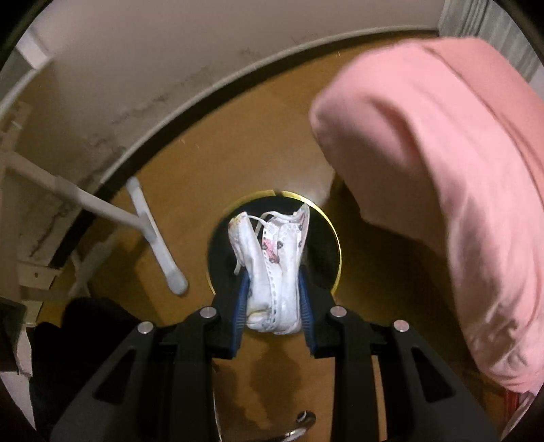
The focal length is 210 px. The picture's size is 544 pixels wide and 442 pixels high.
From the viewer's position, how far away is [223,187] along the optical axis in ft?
2.153

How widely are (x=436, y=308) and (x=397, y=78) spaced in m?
0.650

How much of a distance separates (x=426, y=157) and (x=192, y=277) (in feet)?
2.069

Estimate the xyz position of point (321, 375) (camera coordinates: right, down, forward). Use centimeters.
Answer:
(13.8, 43.9, 47.2)

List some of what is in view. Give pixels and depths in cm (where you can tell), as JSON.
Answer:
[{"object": "crumpled white face mask", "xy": [272, 269], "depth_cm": 10.7}, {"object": "black round bin", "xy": [326, 245]}]

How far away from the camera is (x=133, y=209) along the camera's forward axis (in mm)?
671

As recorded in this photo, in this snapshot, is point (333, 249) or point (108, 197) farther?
point (108, 197)

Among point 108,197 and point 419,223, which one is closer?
point 419,223

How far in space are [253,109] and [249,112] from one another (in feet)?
0.077

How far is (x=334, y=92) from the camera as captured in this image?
0.200 meters

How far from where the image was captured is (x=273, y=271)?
10.6 centimetres

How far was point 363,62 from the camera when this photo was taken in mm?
197

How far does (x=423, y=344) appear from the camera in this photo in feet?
0.169

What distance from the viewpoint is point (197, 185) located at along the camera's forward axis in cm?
67.1

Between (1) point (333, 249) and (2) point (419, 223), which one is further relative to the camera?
(1) point (333, 249)

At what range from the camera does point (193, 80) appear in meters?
0.586

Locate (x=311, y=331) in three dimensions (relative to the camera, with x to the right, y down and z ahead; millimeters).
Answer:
(15, 42, 72)

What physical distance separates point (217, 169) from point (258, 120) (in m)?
0.248
